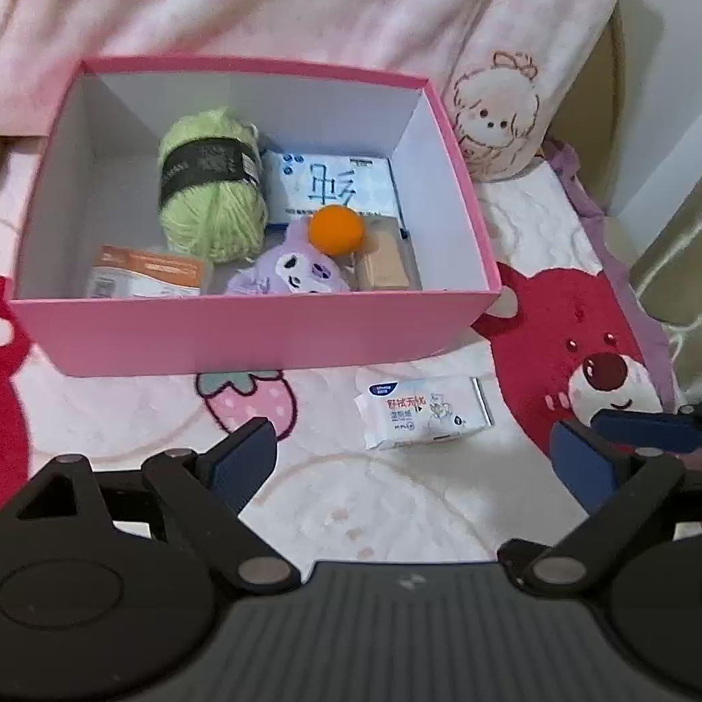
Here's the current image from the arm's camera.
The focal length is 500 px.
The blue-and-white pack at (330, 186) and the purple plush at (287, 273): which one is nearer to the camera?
the purple plush
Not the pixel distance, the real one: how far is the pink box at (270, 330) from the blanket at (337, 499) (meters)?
about 0.115 m
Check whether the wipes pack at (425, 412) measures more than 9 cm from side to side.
no
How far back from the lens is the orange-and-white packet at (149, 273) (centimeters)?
about 29.4 cm
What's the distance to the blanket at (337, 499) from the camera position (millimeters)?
about 301 mm
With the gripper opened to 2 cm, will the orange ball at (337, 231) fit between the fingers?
no
